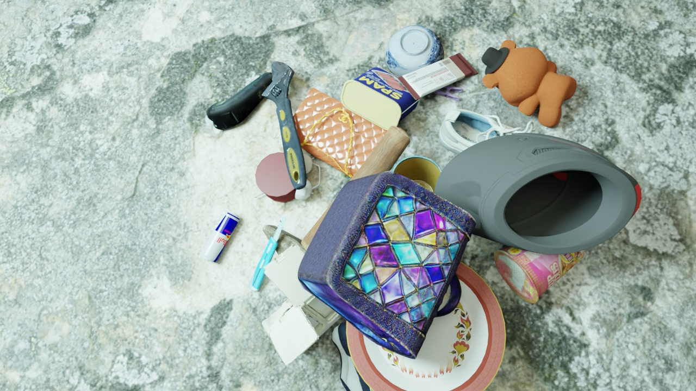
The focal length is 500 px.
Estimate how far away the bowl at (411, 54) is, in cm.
93.6
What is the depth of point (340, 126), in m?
0.87
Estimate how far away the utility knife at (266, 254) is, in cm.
85.0
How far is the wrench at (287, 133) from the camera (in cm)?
89.7
